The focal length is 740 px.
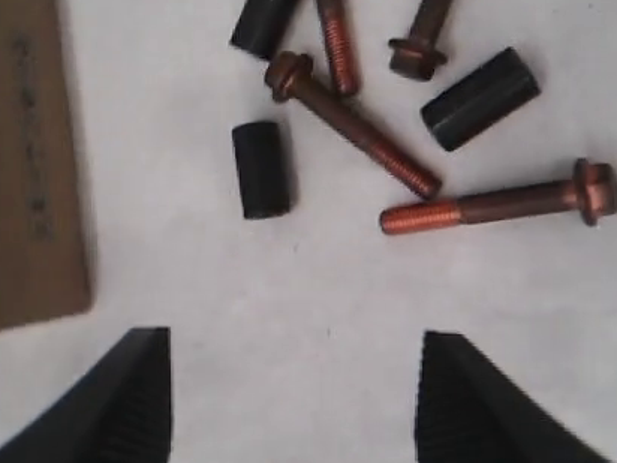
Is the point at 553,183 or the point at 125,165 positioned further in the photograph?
the point at 125,165

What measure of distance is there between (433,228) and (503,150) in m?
0.032

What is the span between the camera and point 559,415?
0.739ft

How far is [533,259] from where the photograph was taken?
0.734 feet

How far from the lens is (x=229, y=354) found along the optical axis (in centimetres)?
27.2

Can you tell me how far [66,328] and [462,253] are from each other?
0.544 ft

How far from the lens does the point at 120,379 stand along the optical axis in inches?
3.79

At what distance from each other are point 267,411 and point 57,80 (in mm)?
153

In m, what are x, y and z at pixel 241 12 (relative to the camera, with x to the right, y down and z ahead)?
(-0.023, -0.074, 0.247)

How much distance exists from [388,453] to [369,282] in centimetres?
5.6

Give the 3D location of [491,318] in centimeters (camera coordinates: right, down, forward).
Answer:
(5.6, 2.6, 23.1)

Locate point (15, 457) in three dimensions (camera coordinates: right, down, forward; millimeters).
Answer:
(-31, 24, 79)

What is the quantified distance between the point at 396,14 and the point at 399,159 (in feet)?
0.157

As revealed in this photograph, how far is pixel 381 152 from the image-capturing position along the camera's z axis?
23.1 centimetres

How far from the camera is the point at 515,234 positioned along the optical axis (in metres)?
0.225

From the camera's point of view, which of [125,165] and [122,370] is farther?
[125,165]

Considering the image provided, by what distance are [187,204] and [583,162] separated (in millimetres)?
139

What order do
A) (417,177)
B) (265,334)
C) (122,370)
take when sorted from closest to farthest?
(122,370), (417,177), (265,334)

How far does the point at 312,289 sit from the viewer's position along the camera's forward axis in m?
0.256

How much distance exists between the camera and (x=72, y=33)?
291 millimetres

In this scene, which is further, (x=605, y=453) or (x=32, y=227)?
(x=32, y=227)

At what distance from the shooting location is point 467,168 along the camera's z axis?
23.0cm

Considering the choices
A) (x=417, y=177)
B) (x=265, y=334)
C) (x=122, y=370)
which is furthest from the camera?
(x=265, y=334)
